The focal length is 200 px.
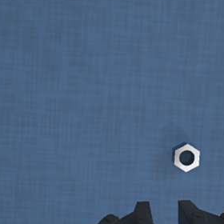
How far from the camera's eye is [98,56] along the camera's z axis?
16.2 cm

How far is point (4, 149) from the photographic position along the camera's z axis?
172 millimetres

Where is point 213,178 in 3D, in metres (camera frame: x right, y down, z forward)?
(0.086, 0.057, 0.158)

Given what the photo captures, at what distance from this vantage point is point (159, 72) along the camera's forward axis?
0.158 m

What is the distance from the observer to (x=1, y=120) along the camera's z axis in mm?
171

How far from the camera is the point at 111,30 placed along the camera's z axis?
160 mm

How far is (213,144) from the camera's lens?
0.157 metres

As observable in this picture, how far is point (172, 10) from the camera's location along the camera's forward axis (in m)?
0.155

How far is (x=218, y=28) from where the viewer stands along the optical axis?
153 millimetres

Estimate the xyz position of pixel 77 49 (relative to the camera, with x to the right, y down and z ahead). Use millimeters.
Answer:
(-27, -50, 164)

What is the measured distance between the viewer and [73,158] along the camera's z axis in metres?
0.168
